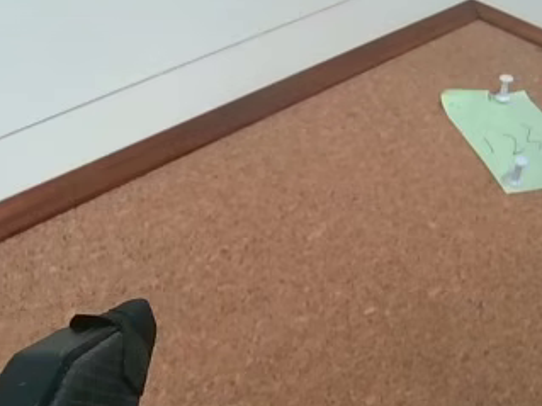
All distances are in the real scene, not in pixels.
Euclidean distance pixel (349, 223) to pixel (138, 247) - 78 millimeters
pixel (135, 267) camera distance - 234 millimeters
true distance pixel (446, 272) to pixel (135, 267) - 109 millimeters
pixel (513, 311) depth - 222 millimeters
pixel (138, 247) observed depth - 242 millimeters
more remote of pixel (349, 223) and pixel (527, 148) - Pixel (527, 148)
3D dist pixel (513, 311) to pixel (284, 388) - 85 millimeters
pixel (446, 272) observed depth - 236 millimeters
